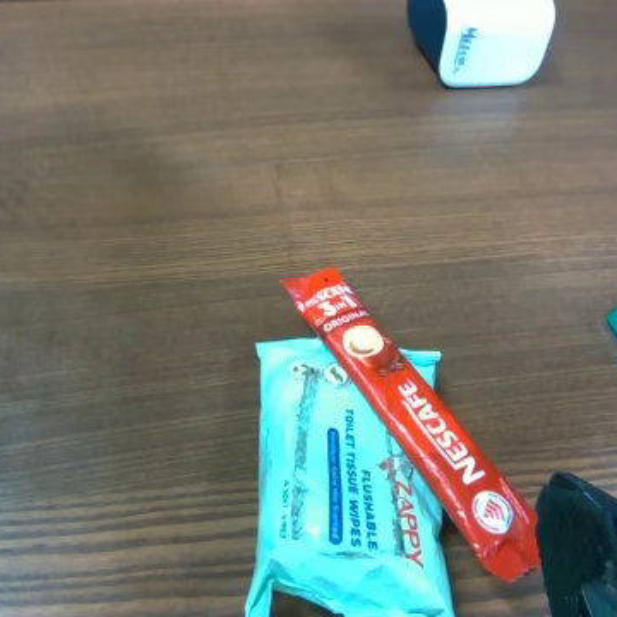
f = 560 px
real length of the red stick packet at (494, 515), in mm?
The longest side of the red stick packet at (494, 515) is approximately 150mm.

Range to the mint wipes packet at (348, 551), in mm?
Looking through the camera, the mint wipes packet at (348, 551) is about 189mm away.

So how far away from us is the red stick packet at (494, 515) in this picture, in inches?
Along the camera's viewing axis, the red stick packet at (494, 515) is 7.8in out.

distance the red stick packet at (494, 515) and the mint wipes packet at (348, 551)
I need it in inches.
From the red stick packet at (494, 515) to the mint wipes packet at (348, 551) it is 2.2in.

